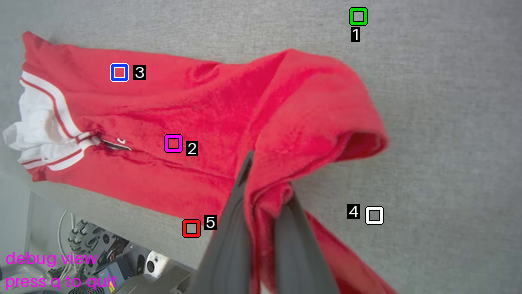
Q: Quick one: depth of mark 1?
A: 0.140 meters
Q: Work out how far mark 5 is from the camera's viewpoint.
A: 0.189 meters
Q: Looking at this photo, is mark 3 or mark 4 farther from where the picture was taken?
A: mark 3
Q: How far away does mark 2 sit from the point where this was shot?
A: 0.180 meters
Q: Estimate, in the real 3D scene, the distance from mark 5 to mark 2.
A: 0.083 meters
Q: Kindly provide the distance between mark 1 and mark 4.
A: 0.143 meters
